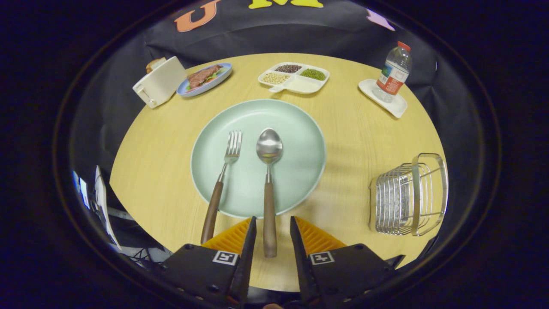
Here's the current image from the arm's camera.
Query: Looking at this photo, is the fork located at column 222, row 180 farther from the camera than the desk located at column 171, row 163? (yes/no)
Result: No
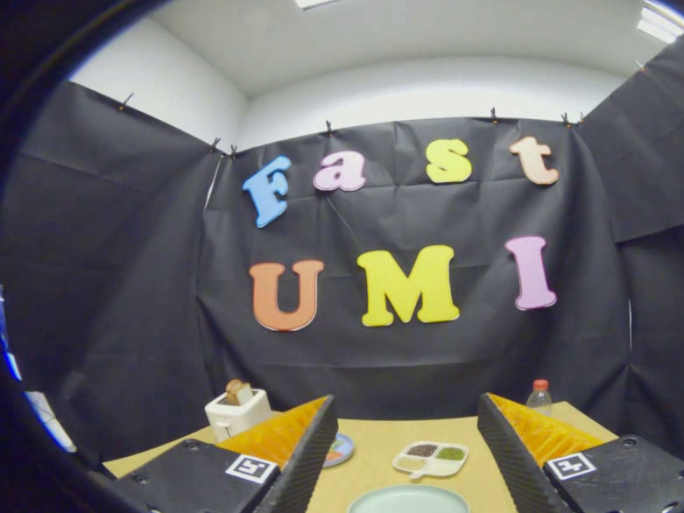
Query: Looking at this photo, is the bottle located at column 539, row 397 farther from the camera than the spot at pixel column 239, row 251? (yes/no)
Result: No
